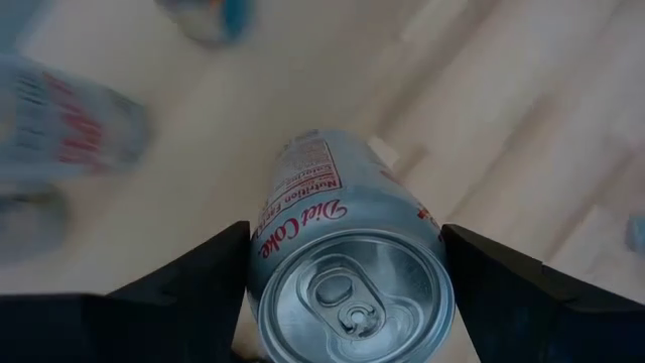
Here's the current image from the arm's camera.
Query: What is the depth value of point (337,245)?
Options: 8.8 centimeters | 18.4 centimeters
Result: 8.8 centimeters
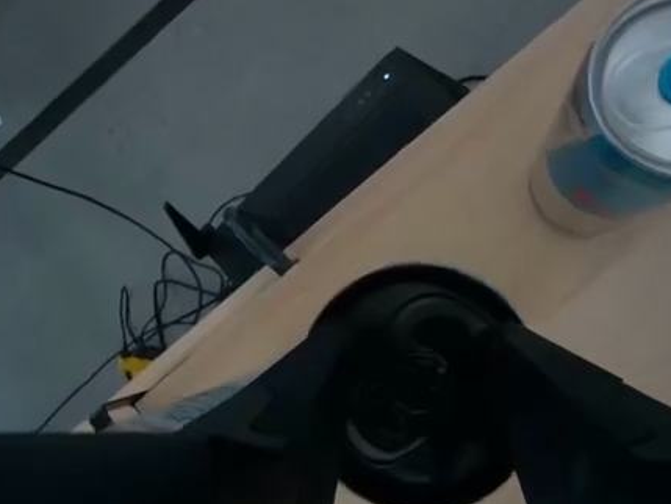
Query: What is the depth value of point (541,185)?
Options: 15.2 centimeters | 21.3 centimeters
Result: 21.3 centimeters
